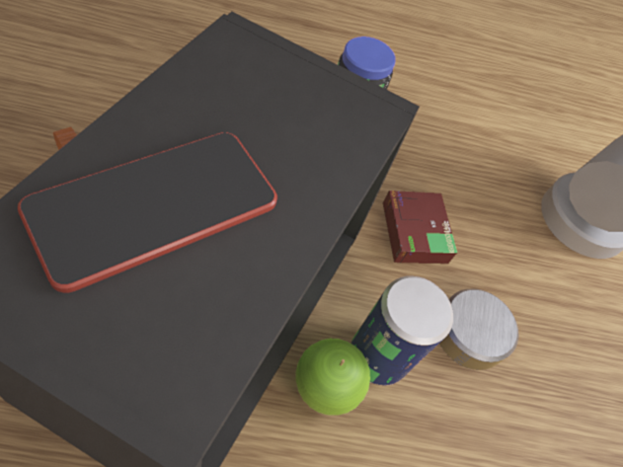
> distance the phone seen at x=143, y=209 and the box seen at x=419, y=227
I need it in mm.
373 millimetres
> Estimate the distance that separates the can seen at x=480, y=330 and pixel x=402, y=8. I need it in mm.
620 millimetres
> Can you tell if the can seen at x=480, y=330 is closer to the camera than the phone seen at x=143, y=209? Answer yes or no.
no
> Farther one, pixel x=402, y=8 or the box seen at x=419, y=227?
pixel x=402, y=8
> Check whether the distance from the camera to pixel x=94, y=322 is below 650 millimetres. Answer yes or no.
yes
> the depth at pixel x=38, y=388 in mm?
292 millimetres
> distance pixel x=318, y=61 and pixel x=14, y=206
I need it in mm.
274 millimetres
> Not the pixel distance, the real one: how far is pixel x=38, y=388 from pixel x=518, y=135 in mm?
729 millimetres
